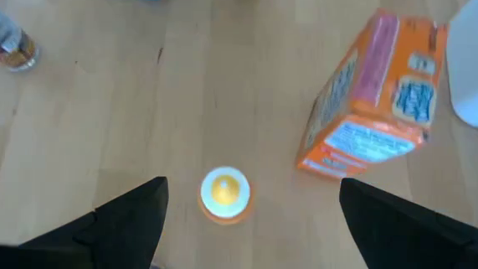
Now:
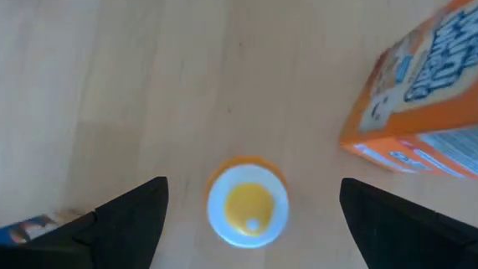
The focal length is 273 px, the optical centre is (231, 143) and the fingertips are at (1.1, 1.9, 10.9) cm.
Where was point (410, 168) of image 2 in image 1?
[338, 169]
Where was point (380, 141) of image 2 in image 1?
[312, 152]
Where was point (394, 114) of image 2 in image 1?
[317, 133]
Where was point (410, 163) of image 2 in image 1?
[336, 165]
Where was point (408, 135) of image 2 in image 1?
[321, 142]
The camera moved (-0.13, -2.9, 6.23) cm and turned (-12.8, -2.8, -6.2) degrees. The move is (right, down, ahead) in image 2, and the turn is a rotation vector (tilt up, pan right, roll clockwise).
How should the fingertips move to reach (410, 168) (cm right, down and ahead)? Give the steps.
Match in image 1: (338, 169)
Lens distortion: small
Corrected for the turn = (338, 169) rotated by (12.8, 2.8, 6.2) degrees = (353, 120)
Parallax in x = 353 − 410 = -57 px
Pixels from centre = 353 − 231 = 122 px
Depth = (focal length × move right − pixels from centre × move ahead) ÷ parallax = (273 × (-0.13) − 122 × 6.23) ÷ (-57) = (-35.49 − 760.06) ÷ (-57) = -795.55 ÷ (-57) = 14.0 cm
Right of the camera = (x − centre x) × depth ÷ focal length = (410 − 231) × 14.0 ÷ 273 = 9.2 cm
Down from the camera = (y − centre y) × depth ÷ focal length = (168 − 143) × 14.0 ÷ 273 = 1.3 cm
Offset = (right, down, depth) − fingertips = (9.2, 1.3, 14.0) − (1.1, 1.9, 10.9) = (8.1, -0.6, 3.1) cm
Between the fingers? no
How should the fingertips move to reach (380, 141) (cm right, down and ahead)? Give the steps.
Match in image 1: (312, 152)
Lens distortion: small
Corrected for the turn = (312, 152) rotated by (12.8, 2.8, 6.2) degrees = (330, 100)
Parallax in x = 330 − 380 = -50 px
Pixels from centre = 330 − 231 = 99 px
Depth = (focal length × move right − pixels from centre × move ahead) ÷ parallax = (273 × (-0.13) − 99 × 6.23) ÷ (-50) = (-35.49 − 616.77) ÷ (-50) = -652.26 ÷ (-50) = 13.0 cm
Right of the camera = (x − centre x) × depth ÷ focal length = (380 − 231) × 13.0 ÷ 273 = 7.1 cm
Down from the camera = (y − centre y) × depth ÷ focal length = (141 − 143) × 13.0 ÷ 273 = -0.1 cm
Offset = (right, down, depth) − fingertips = (7.1, -0.1, 13.0) − (1.1, 1.9, 10.9) = (6.0, -2.0, 2.1) cm
Between the fingers? no
